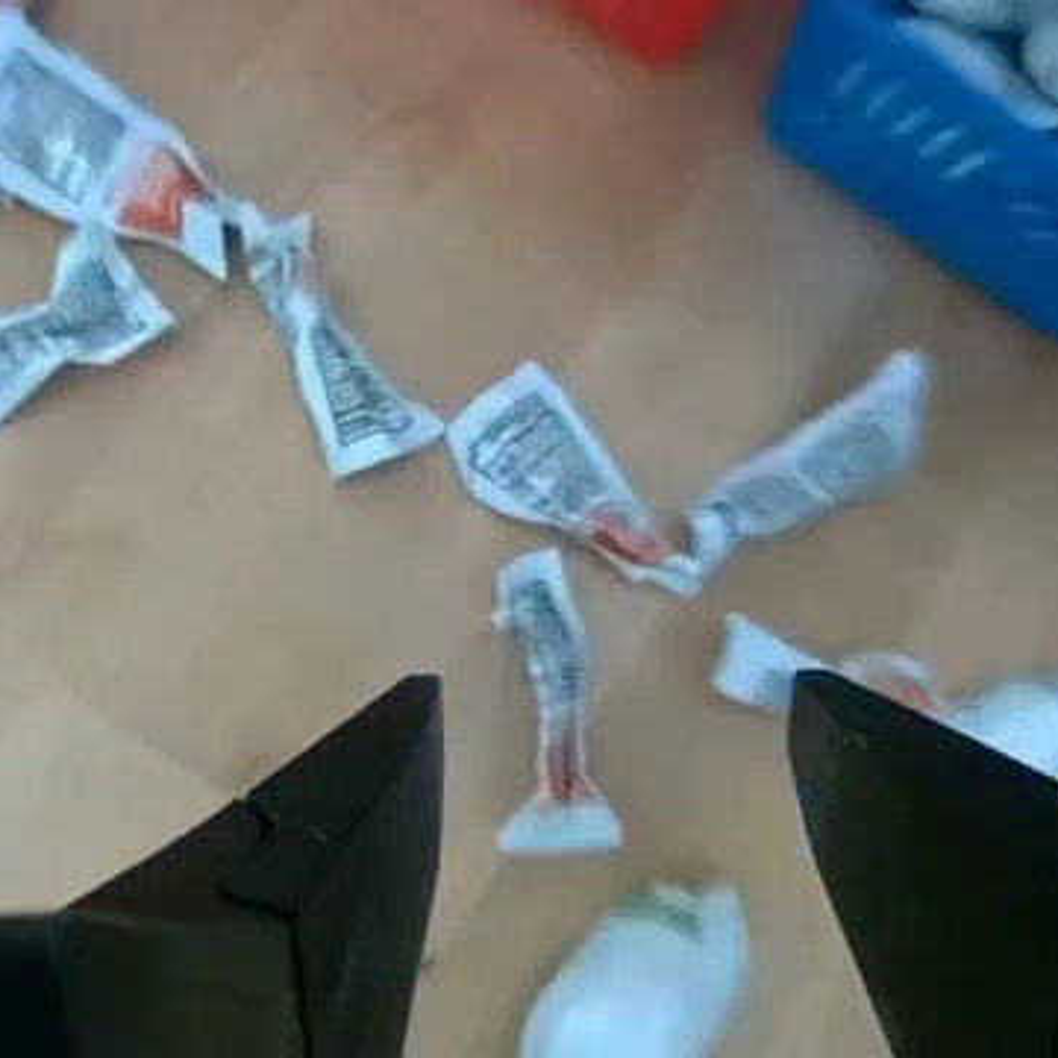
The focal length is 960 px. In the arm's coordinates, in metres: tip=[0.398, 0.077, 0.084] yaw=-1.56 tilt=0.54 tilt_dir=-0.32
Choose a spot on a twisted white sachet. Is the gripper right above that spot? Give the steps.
Twisted white sachet: pixel (551, 715)
Going straight down, the gripper lands at: (492, 701)
Error right in the image ≈ 0.012 m
Error up in the image ≈ -0.003 m
Image right, in the arm's axes = (cos(yaw), sin(yaw)) = (cos(-1.56), sin(-1.56)) = (0.011, -1.000)
Image up, in the arm's axes = (-sin(yaw), cos(yaw)) = (1.000, 0.011)
Move = error right * image right + error up * image up = 0.012 * (0.011, -1.000) + (-0.003) * (1.000, 0.011) = (-0.003, -0.012) m
Goal = tip + move = (0.398, 0.077) + (-0.003, -0.012) = (0.395, 0.065) m
Length of the move = sqrt((-0.003)^2 + (-0.012)^2) = 0.012 m
Lined up (within 0.02 m)? 0.012 < 0.02, so yes
